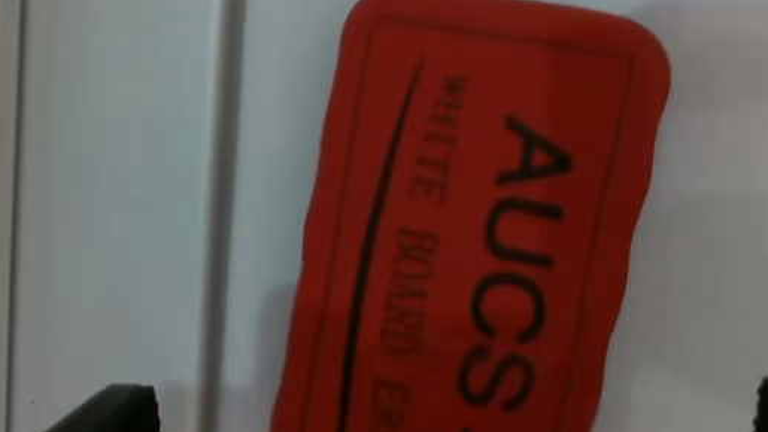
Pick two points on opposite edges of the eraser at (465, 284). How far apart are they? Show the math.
Physical span ≈ 5.2 cm
Edges: (303, 254), (618, 313)
Span in the image = sqrt((618 - 303)^2 + (313 - 254)^2) = 320 px
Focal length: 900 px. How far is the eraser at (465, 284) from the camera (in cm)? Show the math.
Depth = focal length * physical span / span in the image = 900 * 5.2 / 320 = 14.6 cm
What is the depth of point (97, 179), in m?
0.170
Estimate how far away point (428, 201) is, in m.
0.145
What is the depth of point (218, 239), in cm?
16.7
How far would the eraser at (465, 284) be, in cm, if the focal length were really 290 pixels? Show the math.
Depth = focal length * physical span / span in the image = 290 * 5.2 / 320 = 4.7 cm
